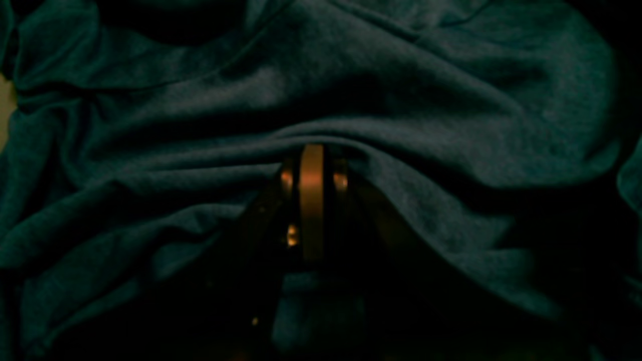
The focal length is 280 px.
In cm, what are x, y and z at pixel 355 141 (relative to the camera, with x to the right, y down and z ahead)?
(1.3, -1.5, 10.4)

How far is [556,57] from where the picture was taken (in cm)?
10.3

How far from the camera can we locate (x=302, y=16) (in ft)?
0.330

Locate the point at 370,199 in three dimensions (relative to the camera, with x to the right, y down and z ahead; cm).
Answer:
(1.4, 0.5, 7.7)

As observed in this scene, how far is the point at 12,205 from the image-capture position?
0.382 feet

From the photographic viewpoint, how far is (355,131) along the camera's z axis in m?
0.104

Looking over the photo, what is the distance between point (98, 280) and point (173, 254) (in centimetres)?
2.9

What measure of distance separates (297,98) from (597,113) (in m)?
0.111

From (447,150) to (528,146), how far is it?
0.095 feet

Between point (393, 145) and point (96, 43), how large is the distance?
0.471ft

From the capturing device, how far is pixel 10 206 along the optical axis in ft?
0.382

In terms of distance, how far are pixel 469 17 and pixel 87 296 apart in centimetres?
18.3

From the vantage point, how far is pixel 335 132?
106 mm

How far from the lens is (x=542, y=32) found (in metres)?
0.105

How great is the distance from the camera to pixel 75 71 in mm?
123

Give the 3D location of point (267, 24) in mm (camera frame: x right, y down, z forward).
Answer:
(-21, -60, 105)

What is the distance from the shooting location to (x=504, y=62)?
10.2 centimetres

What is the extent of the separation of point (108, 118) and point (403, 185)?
12.9 centimetres
